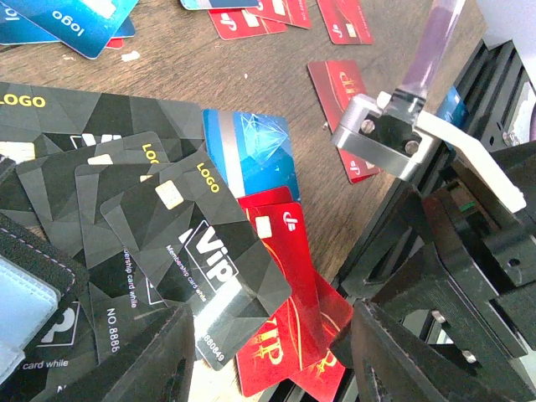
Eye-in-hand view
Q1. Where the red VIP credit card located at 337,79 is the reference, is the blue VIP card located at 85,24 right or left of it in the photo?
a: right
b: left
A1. b

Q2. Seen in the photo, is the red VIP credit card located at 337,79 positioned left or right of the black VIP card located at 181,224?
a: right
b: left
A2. a

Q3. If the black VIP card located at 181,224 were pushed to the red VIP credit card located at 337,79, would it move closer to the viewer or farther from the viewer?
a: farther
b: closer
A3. a

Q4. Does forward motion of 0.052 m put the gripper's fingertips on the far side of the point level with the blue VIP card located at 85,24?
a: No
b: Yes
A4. a

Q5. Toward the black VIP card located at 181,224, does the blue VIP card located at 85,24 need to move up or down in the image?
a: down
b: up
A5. a

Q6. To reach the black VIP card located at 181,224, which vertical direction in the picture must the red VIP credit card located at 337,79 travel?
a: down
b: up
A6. a

